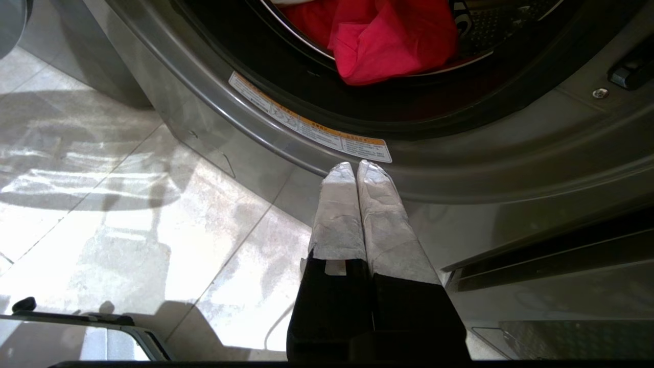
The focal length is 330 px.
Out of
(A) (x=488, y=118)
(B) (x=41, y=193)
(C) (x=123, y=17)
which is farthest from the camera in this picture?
(B) (x=41, y=193)

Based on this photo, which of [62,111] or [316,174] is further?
[62,111]

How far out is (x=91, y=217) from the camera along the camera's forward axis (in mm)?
697

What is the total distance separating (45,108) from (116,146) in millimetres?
209

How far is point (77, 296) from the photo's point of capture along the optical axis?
63.6 cm

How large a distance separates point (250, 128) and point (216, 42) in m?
0.121

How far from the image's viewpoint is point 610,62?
0.688 feet

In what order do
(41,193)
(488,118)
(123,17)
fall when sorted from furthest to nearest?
(41,193), (123,17), (488,118)

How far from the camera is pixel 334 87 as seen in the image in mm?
418

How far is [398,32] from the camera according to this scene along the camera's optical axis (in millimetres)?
353

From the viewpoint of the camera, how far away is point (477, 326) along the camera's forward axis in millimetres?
598

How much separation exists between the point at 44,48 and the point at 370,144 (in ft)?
2.638

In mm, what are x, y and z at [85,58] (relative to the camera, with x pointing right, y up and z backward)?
(-486, 255, -660)

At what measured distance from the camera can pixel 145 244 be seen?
686 millimetres

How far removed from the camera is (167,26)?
1.382ft

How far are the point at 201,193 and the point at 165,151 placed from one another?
0.465ft

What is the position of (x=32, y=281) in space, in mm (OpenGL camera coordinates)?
(-575, -188, -639)

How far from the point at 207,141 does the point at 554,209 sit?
21.40 inches

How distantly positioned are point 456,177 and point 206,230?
21.40 inches

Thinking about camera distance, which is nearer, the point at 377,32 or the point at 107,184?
the point at 377,32

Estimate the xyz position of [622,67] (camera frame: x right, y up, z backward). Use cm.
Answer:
(18.7, 7.4, -20.7)

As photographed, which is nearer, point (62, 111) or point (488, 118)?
point (488, 118)

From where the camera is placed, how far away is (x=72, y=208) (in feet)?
2.300
